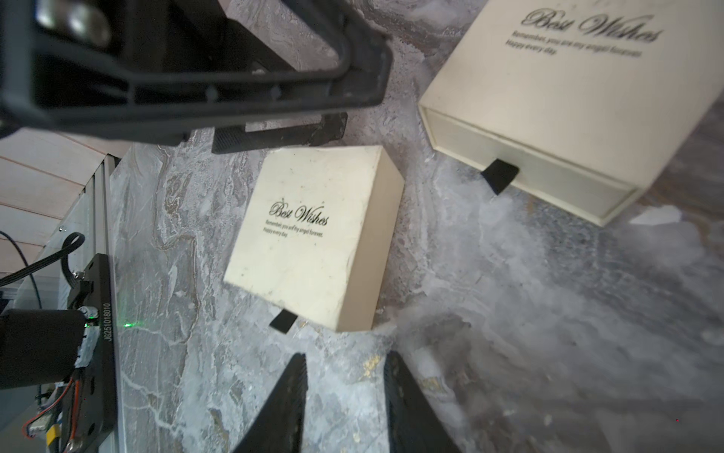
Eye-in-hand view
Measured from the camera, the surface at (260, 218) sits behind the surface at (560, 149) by 6.1 centimeters.
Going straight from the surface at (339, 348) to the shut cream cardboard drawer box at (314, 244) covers 5.6 centimeters.
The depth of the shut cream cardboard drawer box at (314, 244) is 11.9 centimeters.
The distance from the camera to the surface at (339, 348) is 13.5 centimeters.
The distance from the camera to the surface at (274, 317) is 16.1 centimeters.
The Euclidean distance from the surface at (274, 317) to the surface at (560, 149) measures 16.0 centimeters.
